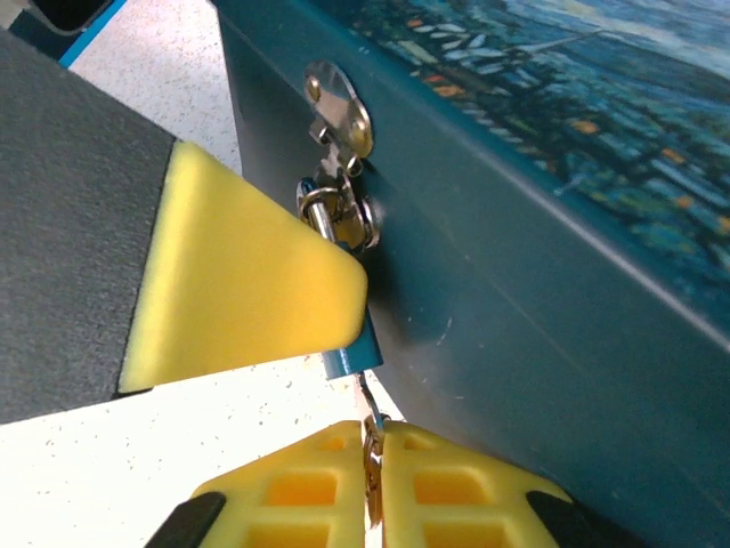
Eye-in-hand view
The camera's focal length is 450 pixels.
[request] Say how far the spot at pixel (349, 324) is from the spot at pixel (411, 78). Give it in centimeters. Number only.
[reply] 4.0
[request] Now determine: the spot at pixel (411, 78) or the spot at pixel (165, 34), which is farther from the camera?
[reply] spot at pixel (165, 34)
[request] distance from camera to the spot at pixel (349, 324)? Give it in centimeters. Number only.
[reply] 7.7
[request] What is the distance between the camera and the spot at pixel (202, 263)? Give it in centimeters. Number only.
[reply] 6.2
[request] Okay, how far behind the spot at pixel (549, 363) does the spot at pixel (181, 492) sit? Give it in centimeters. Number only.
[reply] 15.5
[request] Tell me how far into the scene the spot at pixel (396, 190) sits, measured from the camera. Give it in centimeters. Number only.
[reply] 7.1
